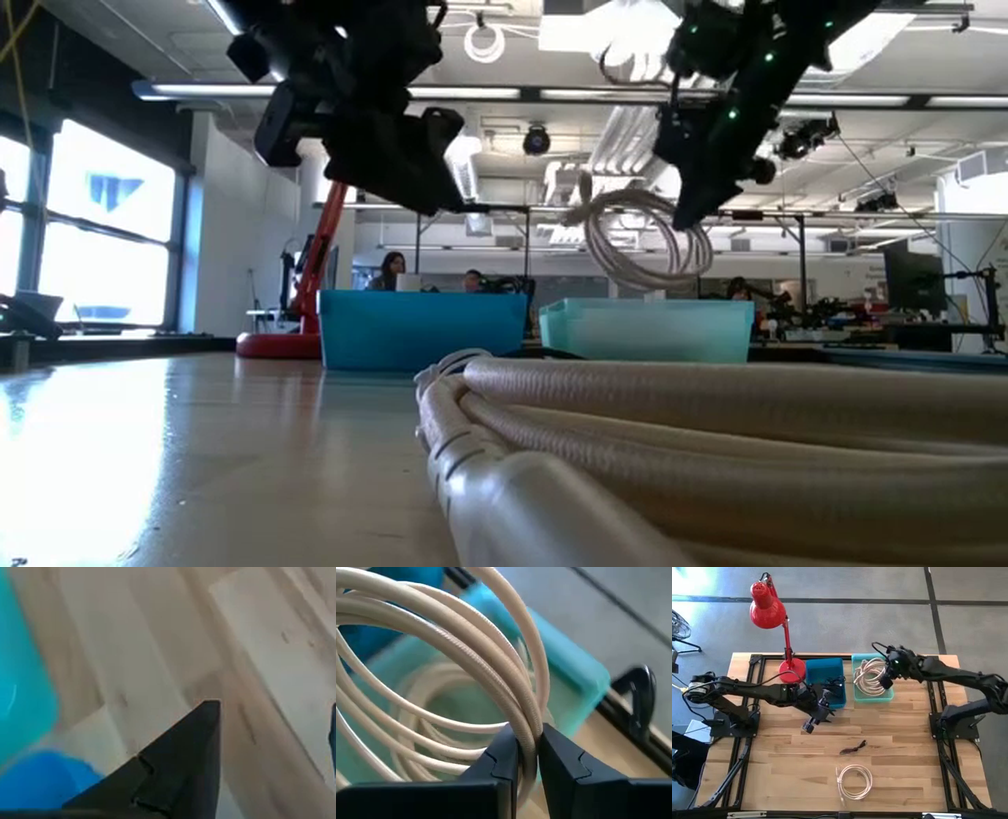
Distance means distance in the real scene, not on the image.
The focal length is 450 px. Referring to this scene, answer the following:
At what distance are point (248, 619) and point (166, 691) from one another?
6.4 centimetres

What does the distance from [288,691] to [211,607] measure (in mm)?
73

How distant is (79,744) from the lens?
0.920 feet

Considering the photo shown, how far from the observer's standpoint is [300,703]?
228mm

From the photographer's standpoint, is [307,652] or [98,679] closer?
[307,652]

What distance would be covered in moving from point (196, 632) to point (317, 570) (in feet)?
0.264

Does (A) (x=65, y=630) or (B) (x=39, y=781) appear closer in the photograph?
(B) (x=39, y=781)

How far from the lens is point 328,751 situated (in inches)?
8.51

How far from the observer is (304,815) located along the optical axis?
0.214 metres

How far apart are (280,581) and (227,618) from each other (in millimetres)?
39

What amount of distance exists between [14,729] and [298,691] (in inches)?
6.23

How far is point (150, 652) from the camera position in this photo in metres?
0.278

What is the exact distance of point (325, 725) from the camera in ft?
0.721

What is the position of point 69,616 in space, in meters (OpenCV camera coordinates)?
(-0.066, -0.052, 0.313)

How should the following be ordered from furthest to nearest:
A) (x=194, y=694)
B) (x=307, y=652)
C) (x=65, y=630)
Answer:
(x=65, y=630) > (x=194, y=694) > (x=307, y=652)

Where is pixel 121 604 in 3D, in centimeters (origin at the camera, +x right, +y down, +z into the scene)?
(-3.0, -5.9, 29.8)

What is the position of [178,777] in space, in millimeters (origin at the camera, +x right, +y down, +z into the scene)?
(2, 13, 70)

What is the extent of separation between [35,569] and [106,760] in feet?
0.534

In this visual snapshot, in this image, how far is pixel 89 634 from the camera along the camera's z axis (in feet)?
0.989

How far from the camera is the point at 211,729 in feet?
0.294

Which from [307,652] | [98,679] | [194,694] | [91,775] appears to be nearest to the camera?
[91,775]

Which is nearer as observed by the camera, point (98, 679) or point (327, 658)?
point (327, 658)

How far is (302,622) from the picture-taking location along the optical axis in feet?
0.788
